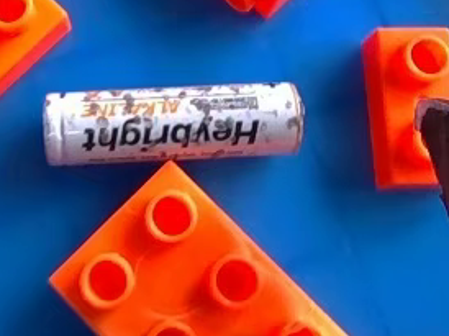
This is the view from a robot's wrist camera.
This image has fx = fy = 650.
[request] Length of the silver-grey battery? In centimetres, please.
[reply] approx. 4.9cm
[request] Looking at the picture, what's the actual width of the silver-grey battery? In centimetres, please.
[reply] approx. 1.3cm
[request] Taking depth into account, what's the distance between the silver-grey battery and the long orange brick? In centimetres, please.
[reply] approx. 3.7cm
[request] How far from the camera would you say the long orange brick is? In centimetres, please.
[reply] approx. 11.2cm
